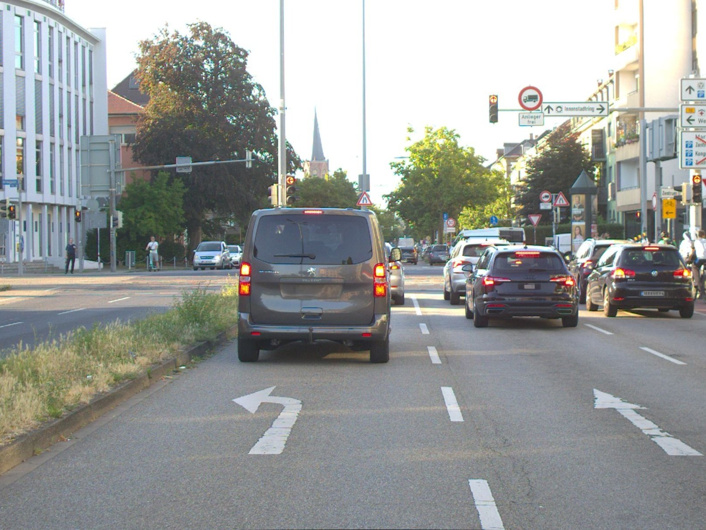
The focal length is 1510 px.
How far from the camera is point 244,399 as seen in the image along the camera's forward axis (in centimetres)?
1445

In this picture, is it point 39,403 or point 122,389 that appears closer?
point 39,403

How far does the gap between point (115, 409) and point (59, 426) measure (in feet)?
6.27

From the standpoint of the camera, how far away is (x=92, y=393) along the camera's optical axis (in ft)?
42.6

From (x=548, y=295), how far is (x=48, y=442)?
15702 mm

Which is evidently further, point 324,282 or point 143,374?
point 324,282

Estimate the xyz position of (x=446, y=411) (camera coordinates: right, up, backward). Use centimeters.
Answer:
(83, -129, -1344)

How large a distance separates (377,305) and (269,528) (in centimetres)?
987

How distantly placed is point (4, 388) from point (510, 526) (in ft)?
18.2

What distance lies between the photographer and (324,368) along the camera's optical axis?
702 inches

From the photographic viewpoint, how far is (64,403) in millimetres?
11947

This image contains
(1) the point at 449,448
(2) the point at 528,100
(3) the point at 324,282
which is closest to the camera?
(1) the point at 449,448

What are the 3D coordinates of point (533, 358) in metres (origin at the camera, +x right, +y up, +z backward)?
(2.32, -1.20, -19.43)

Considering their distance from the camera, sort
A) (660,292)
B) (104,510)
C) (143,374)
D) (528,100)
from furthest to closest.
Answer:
(528,100), (660,292), (143,374), (104,510)

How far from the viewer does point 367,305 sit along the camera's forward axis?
17.7 m

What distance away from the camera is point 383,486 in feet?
30.9

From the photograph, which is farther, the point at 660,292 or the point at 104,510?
the point at 660,292

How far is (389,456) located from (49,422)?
263 cm

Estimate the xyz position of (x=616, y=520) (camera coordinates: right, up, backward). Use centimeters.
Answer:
(144, -138, -824)

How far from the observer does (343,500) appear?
28.9ft

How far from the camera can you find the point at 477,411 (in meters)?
13.5

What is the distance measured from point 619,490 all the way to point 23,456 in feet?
12.8

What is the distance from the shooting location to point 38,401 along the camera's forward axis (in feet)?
38.6
